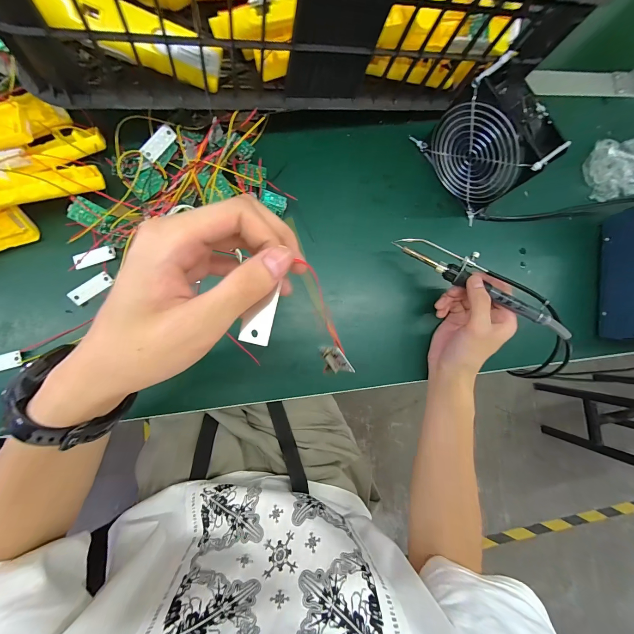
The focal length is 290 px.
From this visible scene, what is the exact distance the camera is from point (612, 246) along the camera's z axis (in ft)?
1.339

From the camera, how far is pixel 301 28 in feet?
0.866

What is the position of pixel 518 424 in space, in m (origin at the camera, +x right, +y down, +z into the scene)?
(0.843, 0.452, 1.204)

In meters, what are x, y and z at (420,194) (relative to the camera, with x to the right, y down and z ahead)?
(0.141, -0.167, 0.392)

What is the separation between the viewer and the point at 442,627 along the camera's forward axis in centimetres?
25.9

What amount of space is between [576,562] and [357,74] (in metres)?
1.918

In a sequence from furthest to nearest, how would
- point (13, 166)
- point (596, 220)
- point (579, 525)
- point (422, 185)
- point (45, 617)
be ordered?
point (579, 525) → point (596, 220) → point (422, 185) → point (13, 166) → point (45, 617)

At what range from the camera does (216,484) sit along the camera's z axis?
0.377m

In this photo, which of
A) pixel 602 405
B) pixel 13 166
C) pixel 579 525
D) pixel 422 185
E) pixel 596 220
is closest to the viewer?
pixel 13 166

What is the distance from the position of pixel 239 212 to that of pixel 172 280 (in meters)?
0.049

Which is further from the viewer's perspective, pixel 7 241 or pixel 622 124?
pixel 622 124

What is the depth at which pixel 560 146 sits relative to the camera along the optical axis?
288 mm

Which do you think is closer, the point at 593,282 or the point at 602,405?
the point at 593,282

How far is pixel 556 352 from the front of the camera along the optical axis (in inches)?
13.39

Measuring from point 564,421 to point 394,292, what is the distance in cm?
119.0

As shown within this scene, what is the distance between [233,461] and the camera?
1.437 feet

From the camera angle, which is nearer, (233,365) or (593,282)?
(233,365)

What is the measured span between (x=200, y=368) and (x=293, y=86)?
32.7 cm

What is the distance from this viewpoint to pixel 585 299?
1.427 ft

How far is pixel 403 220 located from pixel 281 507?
1.302ft

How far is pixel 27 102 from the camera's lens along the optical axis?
0.319 m

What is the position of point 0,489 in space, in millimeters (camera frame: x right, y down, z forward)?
(-210, 115, 191)

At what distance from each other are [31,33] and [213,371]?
1.056 ft
